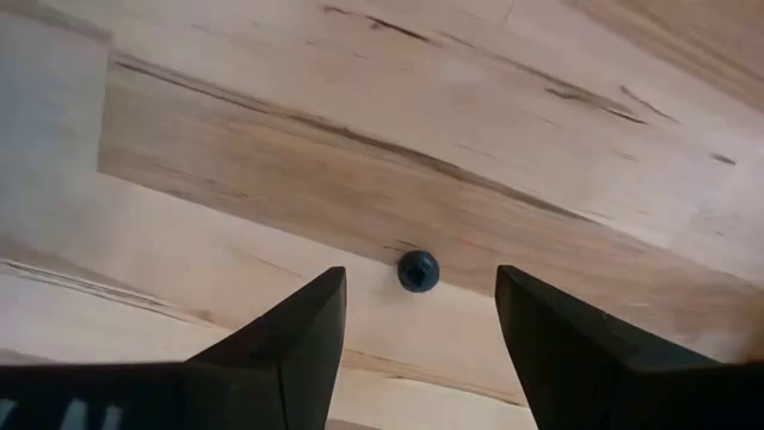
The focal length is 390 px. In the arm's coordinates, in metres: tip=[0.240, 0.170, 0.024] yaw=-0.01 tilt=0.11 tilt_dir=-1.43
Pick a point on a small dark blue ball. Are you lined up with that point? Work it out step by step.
Small dark blue ball: at (418, 272)
Where the gripper would land: (416, 221)
Offset right in the image ≈ 0.001 m
Offset up in the image ≈ -0.017 m
Image right, in the arm's axes = (cos(yaw), sin(yaw)) = (cos(-0.01), sin(-0.01)) = (1.000, -0.010)
Image up, in the arm's axes = (-sin(yaw), cos(yaw)) = (0.010, 1.000)
Move = offset right × image right + offset up × image up = 0.001 × (1.000, -0.010) + (-0.017) × (0.010, 1.000) = (0.001, -0.017) m
Goal = tip + move = (0.240, 0.170) + (0.001, -0.017) = (0.241, 0.153) m
Distance to move = √(0.001² + (-0.017)²) = 0.017 m
Lined up (within 0.02 m)? 0.017 < 0.02, so yes
